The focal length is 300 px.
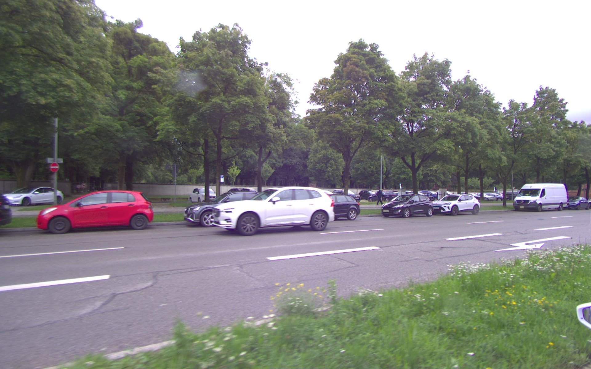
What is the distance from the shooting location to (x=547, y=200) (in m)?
29.0

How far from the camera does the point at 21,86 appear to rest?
10.3 m

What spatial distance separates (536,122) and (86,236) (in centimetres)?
3655

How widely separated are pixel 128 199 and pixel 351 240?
28.3ft

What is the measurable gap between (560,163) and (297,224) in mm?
41600

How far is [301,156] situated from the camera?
69.2 meters

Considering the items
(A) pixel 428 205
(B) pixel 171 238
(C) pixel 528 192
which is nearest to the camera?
(B) pixel 171 238

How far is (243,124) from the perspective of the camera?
1381 centimetres

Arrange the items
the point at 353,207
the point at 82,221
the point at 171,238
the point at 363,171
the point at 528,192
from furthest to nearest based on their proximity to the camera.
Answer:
the point at 363,171 > the point at 528,192 > the point at 353,207 > the point at 82,221 > the point at 171,238

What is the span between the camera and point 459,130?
908 inches

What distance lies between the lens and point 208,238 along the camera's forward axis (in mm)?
8934

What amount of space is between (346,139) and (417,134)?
374 inches

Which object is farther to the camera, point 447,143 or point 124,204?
point 447,143

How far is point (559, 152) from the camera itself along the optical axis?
108 ft

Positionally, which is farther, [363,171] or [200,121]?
[363,171]

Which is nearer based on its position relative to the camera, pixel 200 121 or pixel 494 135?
pixel 200 121

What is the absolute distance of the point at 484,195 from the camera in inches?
1804

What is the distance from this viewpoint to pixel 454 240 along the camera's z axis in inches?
342

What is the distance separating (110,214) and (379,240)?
9.70 metres

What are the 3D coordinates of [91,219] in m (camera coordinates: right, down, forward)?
(-7.48, 1.13, 11.00)

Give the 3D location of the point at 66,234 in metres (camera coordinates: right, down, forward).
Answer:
(-7.37, 1.48, 9.65)

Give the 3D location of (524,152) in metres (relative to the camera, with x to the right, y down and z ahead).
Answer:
(22.05, -3.15, 29.54)

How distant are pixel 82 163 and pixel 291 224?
7102 centimetres
